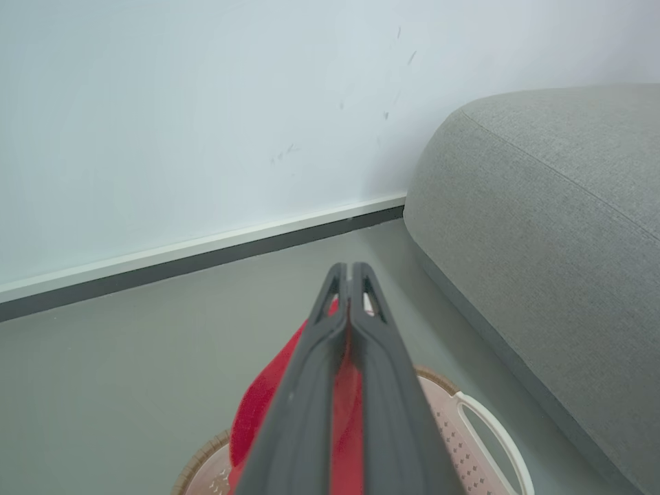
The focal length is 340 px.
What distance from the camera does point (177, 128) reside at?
46.1 cm

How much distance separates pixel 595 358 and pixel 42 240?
2.353ft

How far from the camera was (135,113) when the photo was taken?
0.429m

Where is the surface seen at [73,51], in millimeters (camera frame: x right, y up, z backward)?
(-278, 213, -366)

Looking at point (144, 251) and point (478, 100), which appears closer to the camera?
point (478, 100)

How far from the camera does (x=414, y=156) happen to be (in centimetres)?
67.3

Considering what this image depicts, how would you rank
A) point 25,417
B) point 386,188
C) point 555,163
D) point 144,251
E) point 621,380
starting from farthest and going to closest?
point 386,188 → point 144,251 → point 25,417 → point 555,163 → point 621,380

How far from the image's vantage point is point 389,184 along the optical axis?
2.281ft

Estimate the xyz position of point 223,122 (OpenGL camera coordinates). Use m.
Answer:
(-0.149, 0.177, -0.481)

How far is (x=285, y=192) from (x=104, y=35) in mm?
316

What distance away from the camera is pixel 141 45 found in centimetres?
38.9

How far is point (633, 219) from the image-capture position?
1.000 ft

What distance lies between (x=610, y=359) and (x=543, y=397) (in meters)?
0.125

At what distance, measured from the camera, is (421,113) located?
614 millimetres

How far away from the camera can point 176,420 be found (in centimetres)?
44.0

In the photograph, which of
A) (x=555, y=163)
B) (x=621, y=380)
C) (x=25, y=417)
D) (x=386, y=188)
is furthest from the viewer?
(x=386, y=188)

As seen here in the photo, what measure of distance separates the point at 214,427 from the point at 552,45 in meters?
0.907

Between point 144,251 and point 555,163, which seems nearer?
point 555,163

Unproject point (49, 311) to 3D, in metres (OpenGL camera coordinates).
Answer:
(-0.455, -0.103, -0.539)

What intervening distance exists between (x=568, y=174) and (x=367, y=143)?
1.106 feet

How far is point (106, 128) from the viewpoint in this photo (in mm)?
426

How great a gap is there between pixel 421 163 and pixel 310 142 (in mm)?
184
